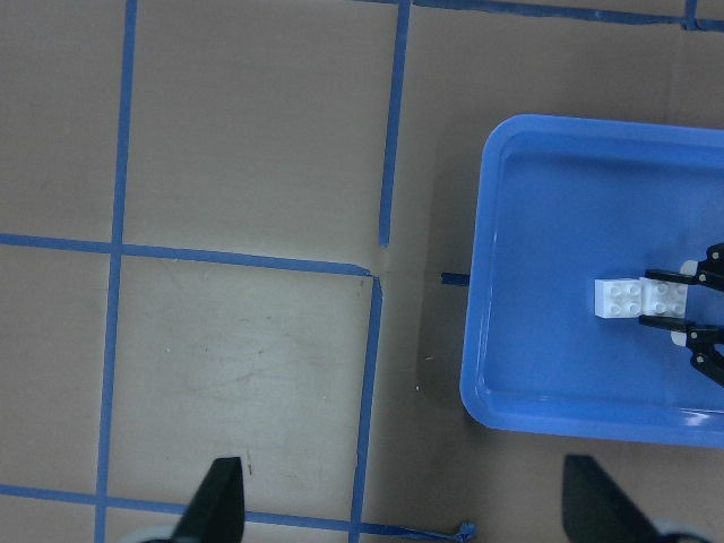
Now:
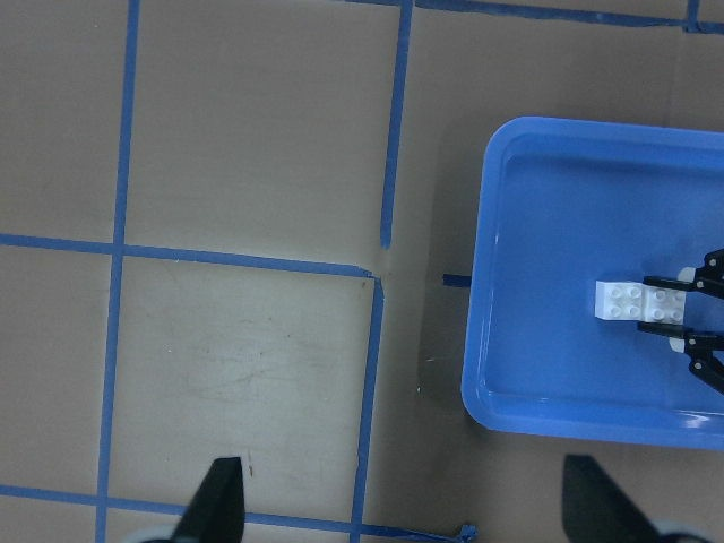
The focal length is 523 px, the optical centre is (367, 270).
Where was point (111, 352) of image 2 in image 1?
[110, 351]
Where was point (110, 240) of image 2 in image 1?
[108, 239]
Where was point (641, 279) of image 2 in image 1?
[642, 274]
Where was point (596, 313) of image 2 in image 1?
[596, 312]
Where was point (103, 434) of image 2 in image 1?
[102, 434]
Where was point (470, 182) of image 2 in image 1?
[468, 180]
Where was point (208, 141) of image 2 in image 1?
[206, 140]
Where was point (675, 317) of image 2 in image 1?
[677, 310]
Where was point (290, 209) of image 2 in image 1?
[288, 208]
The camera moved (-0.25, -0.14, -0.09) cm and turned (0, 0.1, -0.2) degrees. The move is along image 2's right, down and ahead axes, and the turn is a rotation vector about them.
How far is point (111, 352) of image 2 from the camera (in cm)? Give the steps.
Match in image 1: (110, 351)
Lens distortion: small
Corrected for the turn = (110, 351) rotated by (0, -0.1, 0.2) degrees = (109, 350)
Parallax in x = 109 - 111 = -2 px, too small to triangulate
Estimated depth ≈ 48.6 cm
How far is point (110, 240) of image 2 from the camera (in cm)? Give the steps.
Match in image 1: (108, 239)
Lens distortion: small
Corrected for the turn = (108, 239) rotated by (0, -0.1, 0.2) degrees = (107, 238)
Parallax in x = 107 - 110 = -3 px, too small to triangulate
Estimated depth ≈ 47.9 cm
